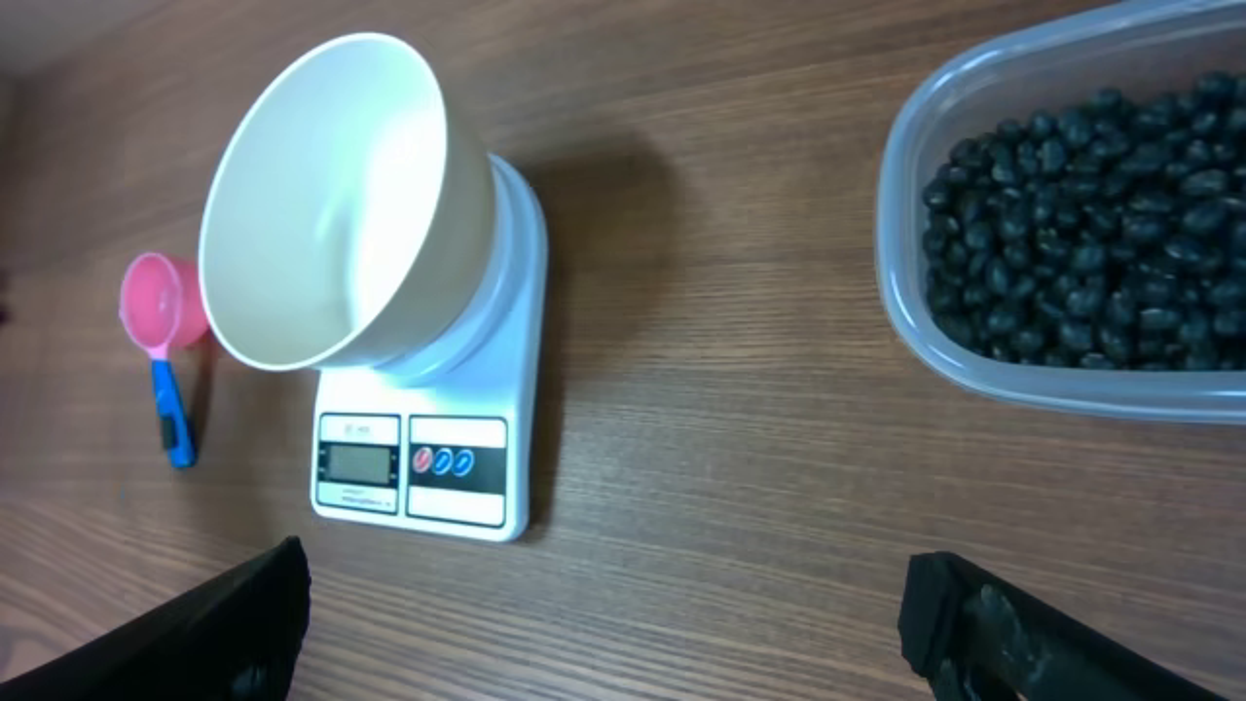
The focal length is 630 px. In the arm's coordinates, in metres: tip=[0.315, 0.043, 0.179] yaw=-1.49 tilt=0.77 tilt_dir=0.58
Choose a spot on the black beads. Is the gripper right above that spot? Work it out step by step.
Black beads: at (1091, 232)
Where the gripper would land: (811, 529)
Gap right in the image ≈ 0.099 m
Gap up in the image ≈ 0.093 m
Image right, in the arm's axes = (cos(yaw), sin(yaw)) = (cos(-1.49), sin(-1.49)) = (0.081, -0.997)
Image up, in the arm's axes = (-sin(yaw), cos(yaw)) = (0.997, 0.081)
Move = gap right × image right + gap up × image up = 0.099 × (0.081, -0.997) + 0.093 × (0.997, 0.081) = (0.101, -0.091) m
New position = tip + move = (0.315, 0.043) + (0.101, -0.091) = (0.416, -0.048) m
Distance to move = √(0.101² + (-0.091)²) = 0.136 m
Lined up (within 0.02 m)? 0.136 ≥ 0.02, so no
